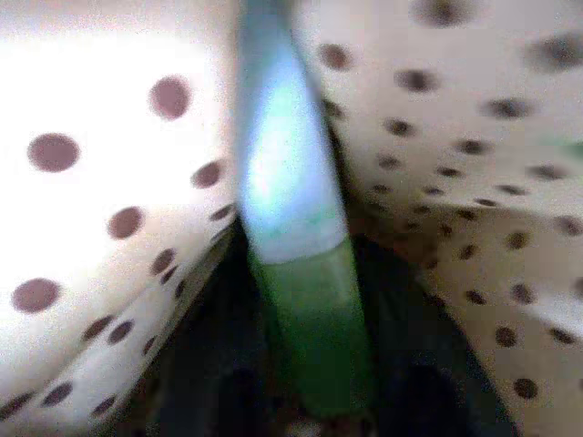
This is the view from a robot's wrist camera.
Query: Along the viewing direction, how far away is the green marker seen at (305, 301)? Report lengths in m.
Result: 0.065
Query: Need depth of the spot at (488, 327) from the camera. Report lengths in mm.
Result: 72
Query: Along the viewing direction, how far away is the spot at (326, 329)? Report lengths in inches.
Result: 2.6
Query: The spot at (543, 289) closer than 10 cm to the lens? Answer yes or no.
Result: yes
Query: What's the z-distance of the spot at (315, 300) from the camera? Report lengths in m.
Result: 0.065
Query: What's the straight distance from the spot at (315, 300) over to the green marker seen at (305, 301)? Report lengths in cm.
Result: 0.2
